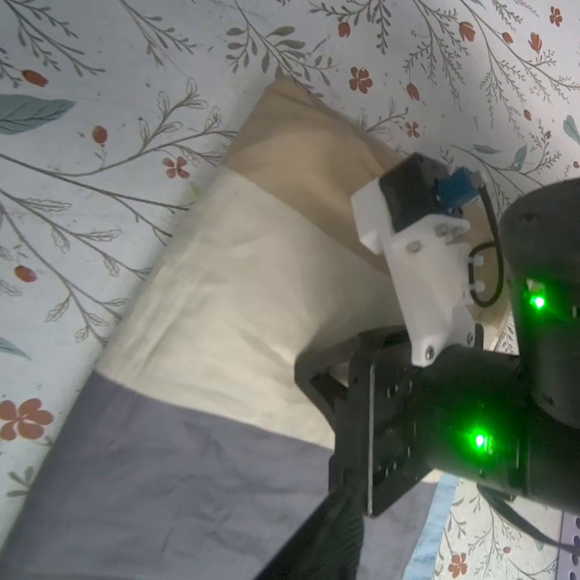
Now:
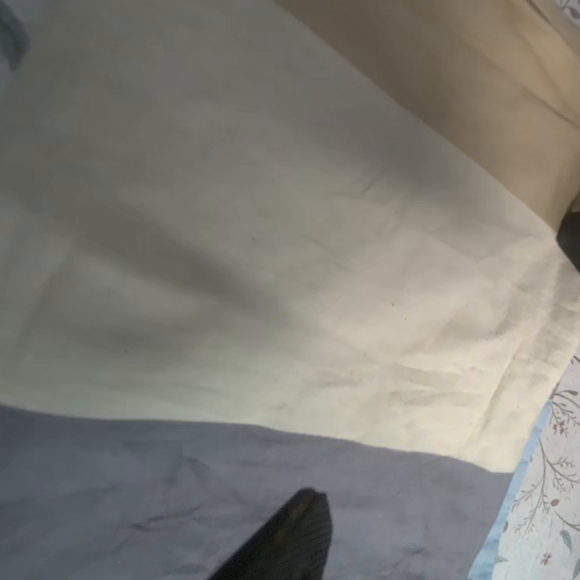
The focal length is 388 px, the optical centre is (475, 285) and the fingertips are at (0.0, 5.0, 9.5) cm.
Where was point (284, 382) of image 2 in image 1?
[271, 397]
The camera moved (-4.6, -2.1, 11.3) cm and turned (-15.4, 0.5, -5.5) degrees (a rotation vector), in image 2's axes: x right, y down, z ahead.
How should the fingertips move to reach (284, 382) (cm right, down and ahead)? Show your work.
Match in image 1: (271, 397)
Lens distortion: small, but non-square pixels can throw off triangulation
Depth by eye ≈ 14.8 cm
Right of the camera ≈ -7.3 cm
Down from the camera ≈ 3.4 cm
Offset = (right, down, depth) - fingertips = (-7.3, 3.4, 14.8) - (0.0, 5.0, 9.5) = (-7.3, -1.6, 5.3) cm
Is that point where the fingertips would close? no
